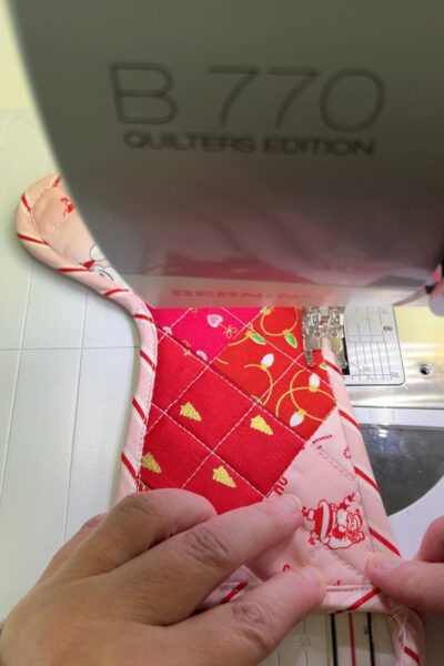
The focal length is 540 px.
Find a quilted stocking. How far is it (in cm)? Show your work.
Location: (240, 423)
Edge pixels: (30, 190), (423, 663)
Apparent span = sqrt((423 - 30)^2 + (663 - 190)^2) = 615 px
Actual span: about 21.0 cm
Distance from the camera = focal length * actual span / apparent span = 540 * 21.0 / 615 = 18.4 cm
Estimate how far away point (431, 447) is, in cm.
16.9
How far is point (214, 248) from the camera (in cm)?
10.8
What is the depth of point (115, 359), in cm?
19.7
